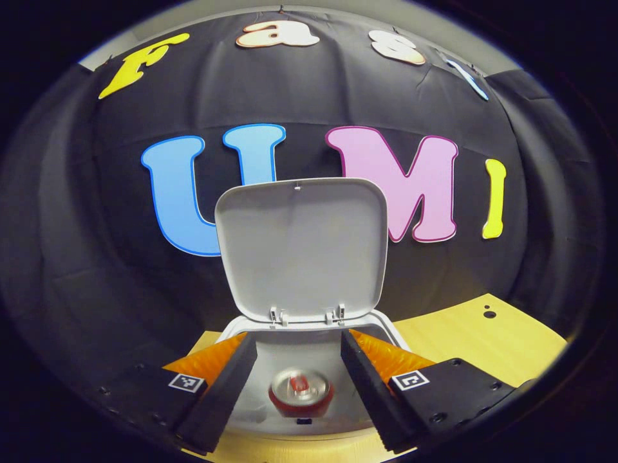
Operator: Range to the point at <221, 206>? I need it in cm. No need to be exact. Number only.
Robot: 21
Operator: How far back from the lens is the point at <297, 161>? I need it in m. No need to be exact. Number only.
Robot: 0.40
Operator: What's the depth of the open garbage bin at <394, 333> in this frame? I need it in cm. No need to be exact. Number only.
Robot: 20
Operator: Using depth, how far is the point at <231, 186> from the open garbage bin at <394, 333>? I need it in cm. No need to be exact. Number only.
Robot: 40
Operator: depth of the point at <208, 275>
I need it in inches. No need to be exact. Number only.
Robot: 17
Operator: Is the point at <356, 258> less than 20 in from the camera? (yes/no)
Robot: yes
